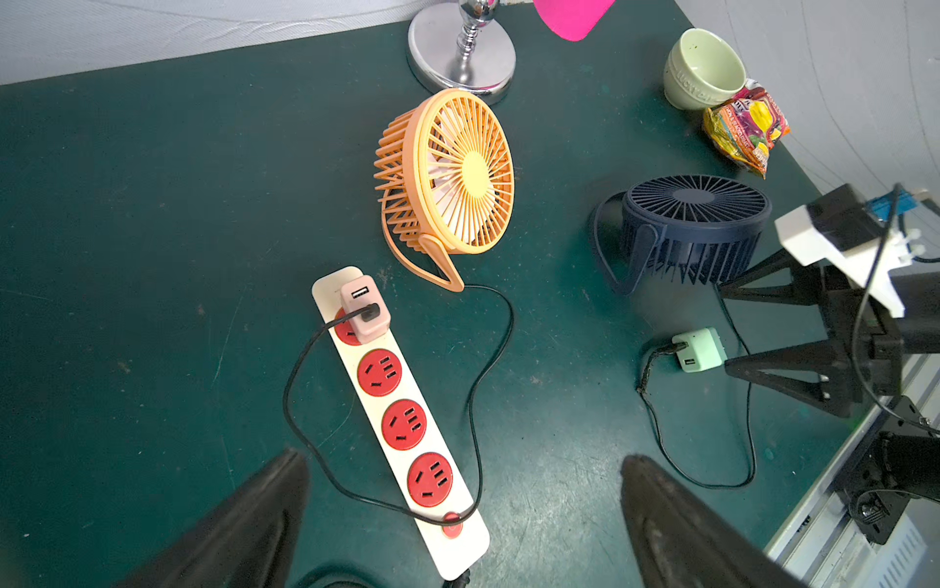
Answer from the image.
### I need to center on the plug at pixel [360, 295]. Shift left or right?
Confirmed: left.

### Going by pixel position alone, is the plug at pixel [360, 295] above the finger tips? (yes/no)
Yes.

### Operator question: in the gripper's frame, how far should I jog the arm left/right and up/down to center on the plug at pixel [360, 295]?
Go 78 millimetres to the left and 28 millimetres down.

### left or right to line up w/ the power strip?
Should be left.

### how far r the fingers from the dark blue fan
I'd put it at 331 millimetres.

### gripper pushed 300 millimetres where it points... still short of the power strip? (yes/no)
no

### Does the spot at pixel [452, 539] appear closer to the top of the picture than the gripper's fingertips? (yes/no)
No.

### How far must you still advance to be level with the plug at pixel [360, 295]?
The plug at pixel [360, 295]: 153 millimetres.

